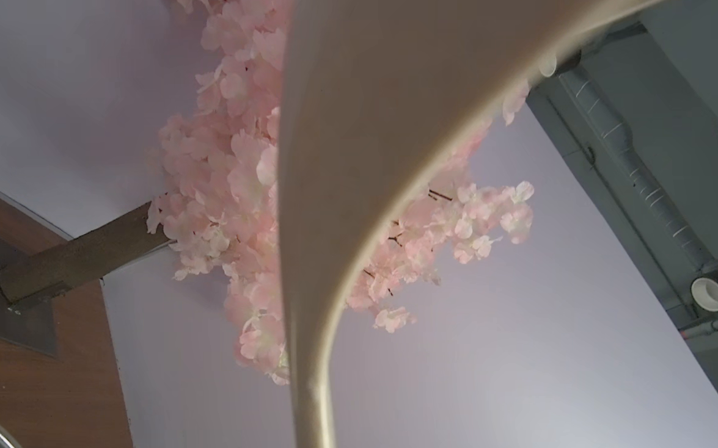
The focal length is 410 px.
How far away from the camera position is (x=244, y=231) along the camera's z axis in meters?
0.34

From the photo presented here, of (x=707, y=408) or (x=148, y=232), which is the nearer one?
(x=148, y=232)

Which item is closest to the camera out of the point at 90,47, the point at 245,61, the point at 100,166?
the point at 245,61

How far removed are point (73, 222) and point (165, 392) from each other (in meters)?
0.33

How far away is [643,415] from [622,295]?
7.57 inches

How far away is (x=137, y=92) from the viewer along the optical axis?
59.4cm

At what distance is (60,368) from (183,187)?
0.33m

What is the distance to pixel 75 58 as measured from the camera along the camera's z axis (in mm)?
517

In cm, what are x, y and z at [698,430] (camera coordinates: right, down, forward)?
(55.5, 32.2, 69.8)

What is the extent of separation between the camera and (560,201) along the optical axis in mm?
835

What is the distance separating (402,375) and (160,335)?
467mm

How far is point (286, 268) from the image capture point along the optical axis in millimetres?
73

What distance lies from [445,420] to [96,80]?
2.358 feet

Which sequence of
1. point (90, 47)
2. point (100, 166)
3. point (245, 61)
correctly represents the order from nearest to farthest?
point (245, 61) < point (90, 47) < point (100, 166)

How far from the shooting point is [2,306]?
46.9 cm

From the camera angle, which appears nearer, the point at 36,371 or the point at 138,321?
the point at 36,371

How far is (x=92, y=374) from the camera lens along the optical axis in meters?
0.58

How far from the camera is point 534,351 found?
73.3 cm

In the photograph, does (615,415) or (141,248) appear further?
(615,415)

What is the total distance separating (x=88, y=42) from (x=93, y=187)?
0.768 feet

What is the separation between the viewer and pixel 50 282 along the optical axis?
1.587 ft

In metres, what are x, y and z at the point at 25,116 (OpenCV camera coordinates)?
(-0.445, -0.132, 0.526)

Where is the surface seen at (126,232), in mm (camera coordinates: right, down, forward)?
(-289, 12, 485)
